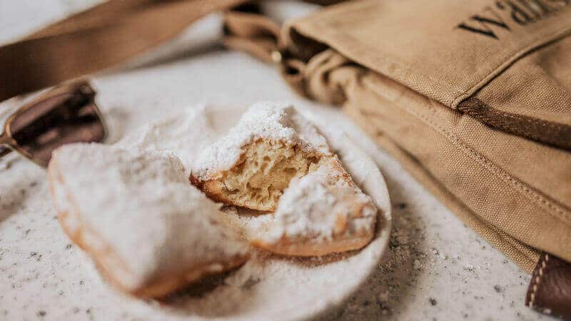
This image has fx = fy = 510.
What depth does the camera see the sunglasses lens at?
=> Around 0.288 metres
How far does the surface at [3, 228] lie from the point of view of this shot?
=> Around 0.235 metres
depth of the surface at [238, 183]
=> Around 0.218 metres
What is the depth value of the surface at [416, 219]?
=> Around 0.237 metres
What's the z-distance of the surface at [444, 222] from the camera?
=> Around 0.236 metres
